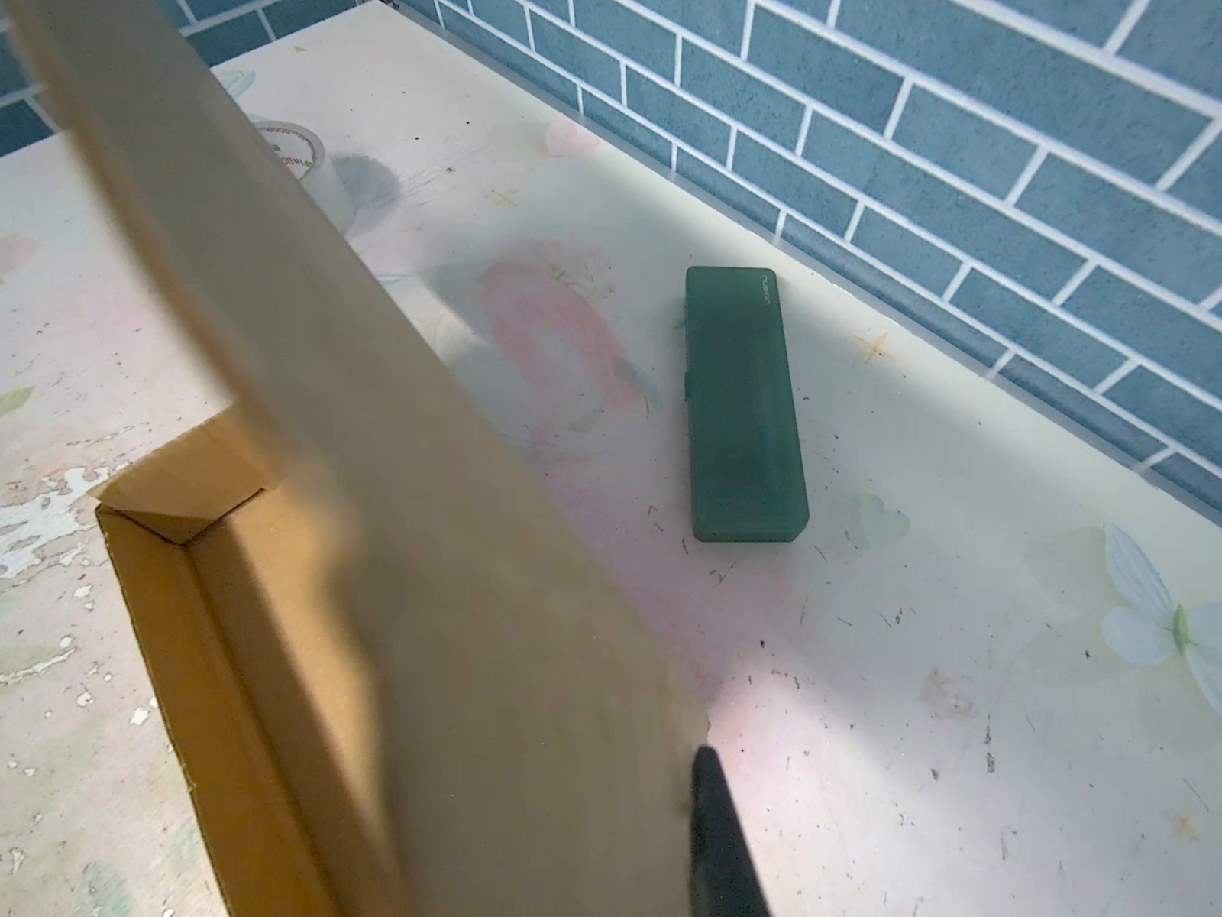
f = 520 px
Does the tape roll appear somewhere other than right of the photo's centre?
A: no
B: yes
B
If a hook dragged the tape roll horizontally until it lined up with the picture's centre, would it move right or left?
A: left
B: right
B
